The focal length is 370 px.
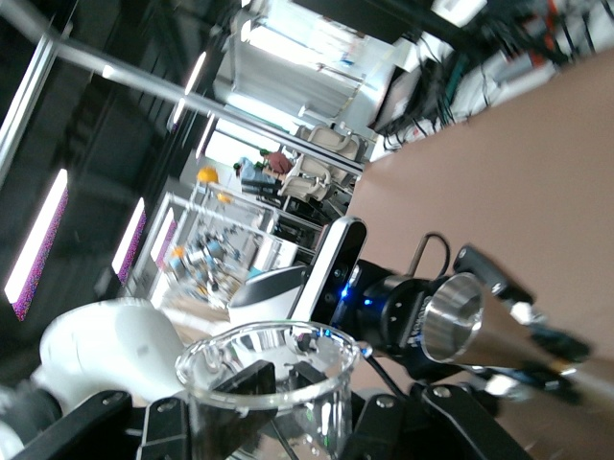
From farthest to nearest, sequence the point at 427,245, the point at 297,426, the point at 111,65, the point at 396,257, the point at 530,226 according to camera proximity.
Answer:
the point at 111,65
the point at 396,257
the point at 427,245
the point at 530,226
the point at 297,426

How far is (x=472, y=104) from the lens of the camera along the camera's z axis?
2.536ft

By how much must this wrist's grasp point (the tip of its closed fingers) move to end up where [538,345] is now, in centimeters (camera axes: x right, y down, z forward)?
(14.5, 0.7, 5.1)

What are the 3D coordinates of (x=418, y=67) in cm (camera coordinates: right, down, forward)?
(31.8, -47.6, 107.0)

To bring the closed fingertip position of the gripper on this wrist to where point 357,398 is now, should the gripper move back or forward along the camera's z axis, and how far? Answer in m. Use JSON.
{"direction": "back", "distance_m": 0.047}

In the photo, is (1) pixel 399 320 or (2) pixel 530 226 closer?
(1) pixel 399 320

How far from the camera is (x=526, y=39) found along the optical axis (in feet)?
1.88

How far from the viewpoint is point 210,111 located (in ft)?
4.24

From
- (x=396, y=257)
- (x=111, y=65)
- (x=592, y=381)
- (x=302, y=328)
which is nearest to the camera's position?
(x=302, y=328)

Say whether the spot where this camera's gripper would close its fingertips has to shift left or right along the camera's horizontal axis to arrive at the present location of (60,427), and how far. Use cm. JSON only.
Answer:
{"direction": "left", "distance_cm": 4.9}

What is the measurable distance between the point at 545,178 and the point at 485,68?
0.40 meters

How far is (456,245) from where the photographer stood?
2.067ft

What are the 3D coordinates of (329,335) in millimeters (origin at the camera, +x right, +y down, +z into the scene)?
(8, 39, 138)

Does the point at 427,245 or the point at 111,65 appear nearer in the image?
the point at 427,245

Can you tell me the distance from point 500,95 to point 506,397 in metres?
0.63

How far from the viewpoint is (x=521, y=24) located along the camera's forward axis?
0.64 m

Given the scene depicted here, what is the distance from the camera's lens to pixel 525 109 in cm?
59.1

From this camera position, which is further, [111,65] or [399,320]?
[111,65]

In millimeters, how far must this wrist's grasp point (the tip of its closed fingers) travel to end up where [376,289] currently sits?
122

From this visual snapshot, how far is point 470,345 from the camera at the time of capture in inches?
7.77

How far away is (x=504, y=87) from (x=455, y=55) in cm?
22.8

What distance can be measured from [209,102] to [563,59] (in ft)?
3.47

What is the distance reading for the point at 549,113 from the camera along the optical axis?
0.53 meters

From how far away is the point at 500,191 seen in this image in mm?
573

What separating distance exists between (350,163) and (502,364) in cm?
122.5

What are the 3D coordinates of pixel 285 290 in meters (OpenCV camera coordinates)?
(-0.020, 0.050, 0.314)

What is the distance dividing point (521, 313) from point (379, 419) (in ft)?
0.57
